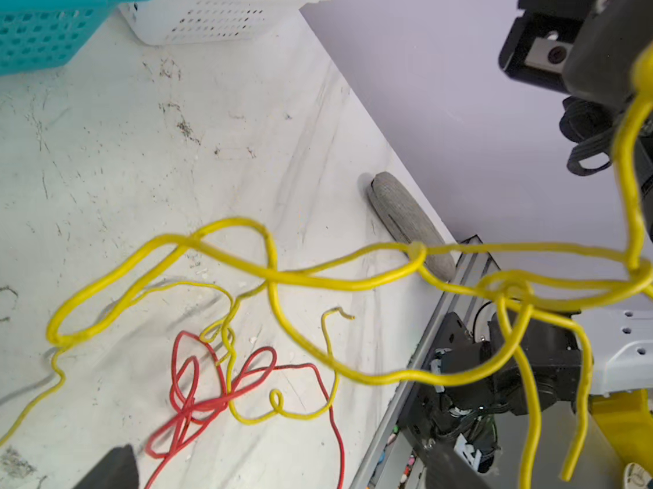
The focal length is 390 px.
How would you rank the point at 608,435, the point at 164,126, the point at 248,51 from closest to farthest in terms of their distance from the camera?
the point at 164,126
the point at 248,51
the point at 608,435

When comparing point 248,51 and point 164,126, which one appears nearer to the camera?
point 164,126

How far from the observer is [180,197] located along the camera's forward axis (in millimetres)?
332

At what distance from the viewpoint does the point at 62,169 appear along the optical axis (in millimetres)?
271

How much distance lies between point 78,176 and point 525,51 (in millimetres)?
288

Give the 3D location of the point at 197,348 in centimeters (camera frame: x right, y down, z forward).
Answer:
(-9.9, 7.4, 28.9)

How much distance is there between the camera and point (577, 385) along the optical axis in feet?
1.210

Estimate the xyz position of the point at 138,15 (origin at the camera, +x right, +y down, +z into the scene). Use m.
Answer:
(-0.173, -0.195, 0.343)

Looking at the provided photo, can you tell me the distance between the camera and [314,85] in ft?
1.854

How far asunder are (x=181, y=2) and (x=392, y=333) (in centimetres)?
37.3

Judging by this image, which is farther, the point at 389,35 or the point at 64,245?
the point at 389,35

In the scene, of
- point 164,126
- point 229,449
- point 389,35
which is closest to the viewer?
point 229,449

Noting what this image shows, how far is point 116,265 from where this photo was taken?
0.271 metres

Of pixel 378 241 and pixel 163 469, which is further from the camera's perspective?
pixel 378 241

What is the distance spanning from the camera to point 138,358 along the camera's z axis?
0.257 meters

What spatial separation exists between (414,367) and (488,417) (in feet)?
0.411

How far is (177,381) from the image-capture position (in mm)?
269

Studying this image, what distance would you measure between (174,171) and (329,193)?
198mm

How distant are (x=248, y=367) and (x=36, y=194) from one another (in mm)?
195

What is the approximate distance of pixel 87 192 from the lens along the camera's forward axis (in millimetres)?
277

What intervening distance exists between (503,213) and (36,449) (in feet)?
2.258

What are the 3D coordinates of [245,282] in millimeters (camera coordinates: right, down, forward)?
(-75, 32, 344)

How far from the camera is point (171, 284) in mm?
292
